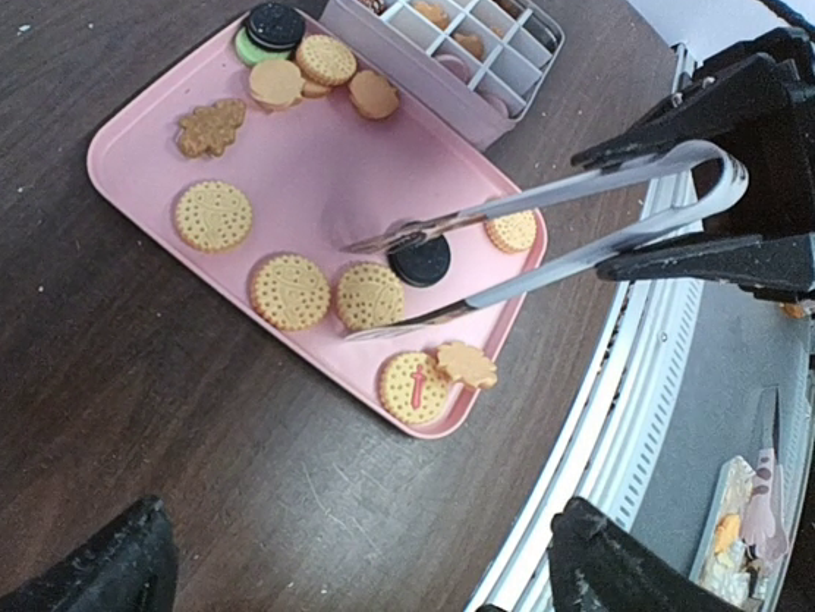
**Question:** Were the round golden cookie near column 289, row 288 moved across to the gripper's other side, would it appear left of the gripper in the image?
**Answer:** No

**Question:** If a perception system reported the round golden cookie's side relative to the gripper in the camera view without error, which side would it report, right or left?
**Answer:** Left

